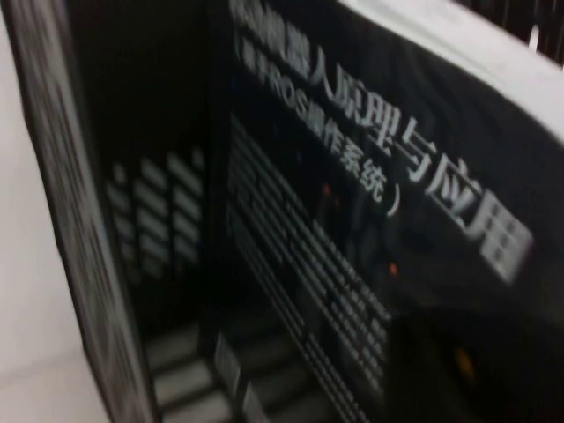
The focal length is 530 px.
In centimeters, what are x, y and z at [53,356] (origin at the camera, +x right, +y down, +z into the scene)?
(-14.3, 8.7, 34.0)

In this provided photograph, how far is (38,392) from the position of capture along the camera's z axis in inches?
12.70

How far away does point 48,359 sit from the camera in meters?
0.338

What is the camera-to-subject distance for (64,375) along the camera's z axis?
1.093 ft

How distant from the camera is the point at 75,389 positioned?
12.93 inches

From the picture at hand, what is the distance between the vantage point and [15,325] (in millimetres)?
331

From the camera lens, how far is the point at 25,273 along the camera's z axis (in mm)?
338

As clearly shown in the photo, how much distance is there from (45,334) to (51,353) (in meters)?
0.013

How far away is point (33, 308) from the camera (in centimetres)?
33.2

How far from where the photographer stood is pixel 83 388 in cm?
32.9

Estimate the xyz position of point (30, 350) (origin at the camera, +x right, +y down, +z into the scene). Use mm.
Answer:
(-156, 83, 337)

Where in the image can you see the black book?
(369, 230)
